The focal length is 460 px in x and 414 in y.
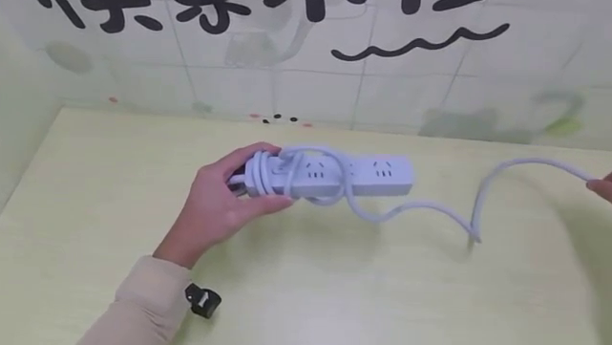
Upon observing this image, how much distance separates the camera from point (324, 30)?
1.777 feet

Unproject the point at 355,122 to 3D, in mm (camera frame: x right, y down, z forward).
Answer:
(76, -85, 714)

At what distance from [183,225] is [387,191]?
21.2 cm

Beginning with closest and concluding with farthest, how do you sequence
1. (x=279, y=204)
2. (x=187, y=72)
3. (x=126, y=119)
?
(x=279, y=204), (x=187, y=72), (x=126, y=119)

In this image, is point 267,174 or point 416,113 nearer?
point 267,174

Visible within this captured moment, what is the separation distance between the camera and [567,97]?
626 millimetres

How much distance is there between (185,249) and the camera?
451 mm

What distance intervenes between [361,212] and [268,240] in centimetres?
17.3

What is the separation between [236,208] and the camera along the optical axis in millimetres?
454

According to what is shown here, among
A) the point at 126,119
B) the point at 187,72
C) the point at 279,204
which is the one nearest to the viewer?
the point at 279,204

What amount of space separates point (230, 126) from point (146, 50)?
0.657ft

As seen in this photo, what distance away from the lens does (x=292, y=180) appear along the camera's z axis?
1.532 ft

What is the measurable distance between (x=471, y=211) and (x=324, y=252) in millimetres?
214

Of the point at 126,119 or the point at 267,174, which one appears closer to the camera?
the point at 267,174

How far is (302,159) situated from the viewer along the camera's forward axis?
1.612ft

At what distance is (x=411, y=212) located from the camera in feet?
2.12

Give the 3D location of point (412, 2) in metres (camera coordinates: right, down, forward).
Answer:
(0.116, -0.206, 0.499)

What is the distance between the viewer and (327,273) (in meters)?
0.58

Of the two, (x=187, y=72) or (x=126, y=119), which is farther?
(x=126, y=119)

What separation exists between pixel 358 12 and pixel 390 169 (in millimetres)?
201

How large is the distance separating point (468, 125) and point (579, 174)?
0.16 m

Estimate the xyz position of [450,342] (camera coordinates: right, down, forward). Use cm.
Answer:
(16.1, 20.9, 53.9)

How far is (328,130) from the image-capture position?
731mm
